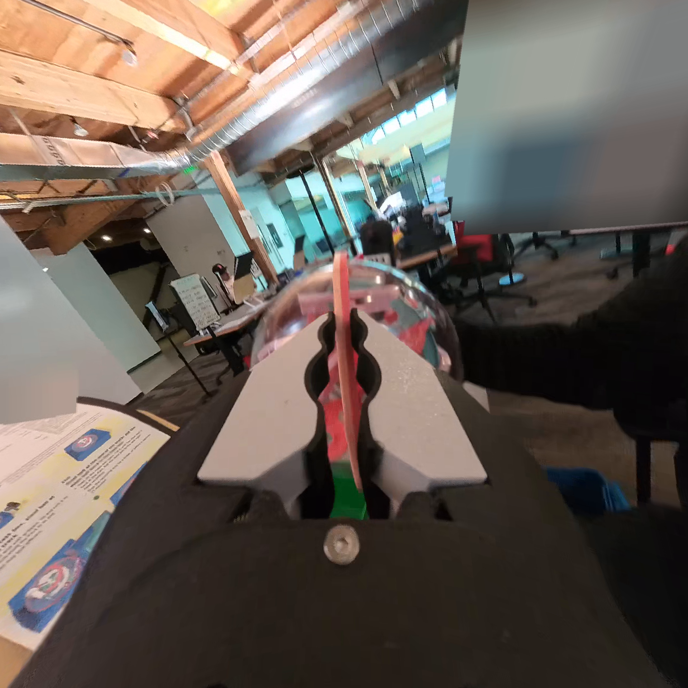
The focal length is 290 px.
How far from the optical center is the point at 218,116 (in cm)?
377.7

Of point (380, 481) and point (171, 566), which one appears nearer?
point (171, 566)

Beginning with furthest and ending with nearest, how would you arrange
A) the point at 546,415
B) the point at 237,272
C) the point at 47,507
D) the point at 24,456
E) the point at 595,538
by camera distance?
the point at 237,272 → the point at 546,415 → the point at 24,456 → the point at 47,507 → the point at 595,538

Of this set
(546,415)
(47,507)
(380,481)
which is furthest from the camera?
(546,415)

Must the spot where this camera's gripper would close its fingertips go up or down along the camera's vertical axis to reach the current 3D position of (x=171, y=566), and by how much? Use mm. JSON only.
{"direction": "down", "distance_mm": 51}

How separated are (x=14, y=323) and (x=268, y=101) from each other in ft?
13.27

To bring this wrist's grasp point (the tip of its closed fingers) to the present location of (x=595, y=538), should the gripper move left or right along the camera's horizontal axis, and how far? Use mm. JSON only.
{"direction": "right", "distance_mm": 324}

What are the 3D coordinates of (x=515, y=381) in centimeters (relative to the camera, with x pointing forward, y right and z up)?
(41.8, 24.9, -5.4)

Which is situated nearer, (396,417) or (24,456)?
(396,417)

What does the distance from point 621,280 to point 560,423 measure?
156.8cm

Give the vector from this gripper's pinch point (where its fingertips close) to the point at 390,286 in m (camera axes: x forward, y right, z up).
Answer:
(0.047, 0.032, 0.024)

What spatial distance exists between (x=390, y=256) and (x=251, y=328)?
2541mm

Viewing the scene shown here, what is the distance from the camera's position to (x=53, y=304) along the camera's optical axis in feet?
12.60

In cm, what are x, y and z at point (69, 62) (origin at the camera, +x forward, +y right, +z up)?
(277.4, -263.6, 270.5)

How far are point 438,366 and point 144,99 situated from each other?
511.4 centimetres

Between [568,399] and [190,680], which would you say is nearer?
[190,680]

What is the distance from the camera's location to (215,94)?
383.2cm

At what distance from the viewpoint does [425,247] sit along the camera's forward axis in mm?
1921

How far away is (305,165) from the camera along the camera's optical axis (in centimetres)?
366.4

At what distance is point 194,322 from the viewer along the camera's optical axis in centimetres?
179.1

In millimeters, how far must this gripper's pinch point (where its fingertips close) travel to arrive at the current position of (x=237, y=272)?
2886

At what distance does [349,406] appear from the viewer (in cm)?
14.8

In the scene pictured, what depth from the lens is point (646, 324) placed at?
1.080 feet

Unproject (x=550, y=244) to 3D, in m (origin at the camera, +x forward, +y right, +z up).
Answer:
(3.373, 2.414, 1.166)

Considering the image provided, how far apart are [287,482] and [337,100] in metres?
4.82

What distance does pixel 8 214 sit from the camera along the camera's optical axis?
4819mm

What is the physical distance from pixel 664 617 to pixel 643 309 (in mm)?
318
